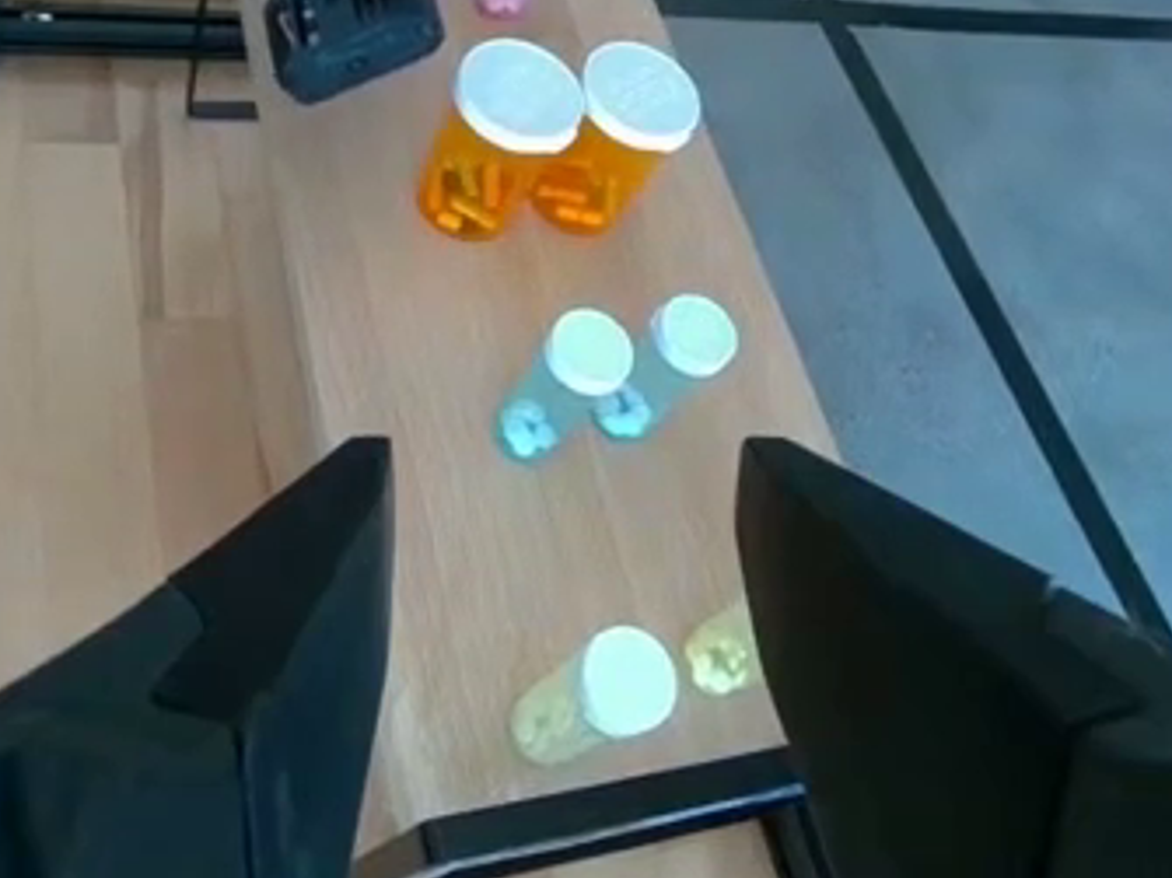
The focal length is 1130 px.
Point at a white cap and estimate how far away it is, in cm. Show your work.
Location: (523, 103)
Edge pixels: (456, 96), (582, 96)
Apparent span = 582 - 456 = 126 px
Physical span ~ 4.6 cm
Depth = focal length * physical span / apparent span = 1130 * 4.6 / 126 = 41.3 cm
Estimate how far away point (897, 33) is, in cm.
235.7
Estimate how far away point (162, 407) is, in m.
0.523
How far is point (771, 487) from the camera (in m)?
0.095
